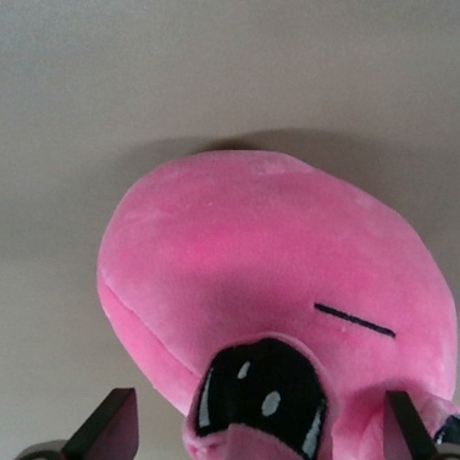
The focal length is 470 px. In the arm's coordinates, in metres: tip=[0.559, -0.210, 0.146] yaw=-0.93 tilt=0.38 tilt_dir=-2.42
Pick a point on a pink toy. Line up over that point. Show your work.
Pink toy: pixel (270, 295)
Going straight down, the gripper lands at: (264, 231)
Offset right in the picture ~ 0.004 m
Offset up in the picture ~ 0.037 m, ignoring height (the point only appears below the landing spot because of the viewpoint)
Picture right, in the arm's axes = (cos(yaw), sin(yaw)) = (cos(-0.93), sin(-0.93)) = (0.598, -0.802)
Picture up, in the arm's axes = (-sin(yaw), cos(yaw)) = (0.802, 0.598)
Move = offset right * picture right + offset up * picture up = 0.004 * (0.598, -0.802) + 0.037 * (0.802, 0.598) = (0.032, 0.019) m
Target = tip + move = (0.559, -0.210) + (0.032, 0.019) = (0.591, -0.191) m
Length of the move = sqrt(0.032**2 + 0.019**2) = 0.037 m
Lined up already (within 0.02 m)? 0.037 >= 0.02, so no
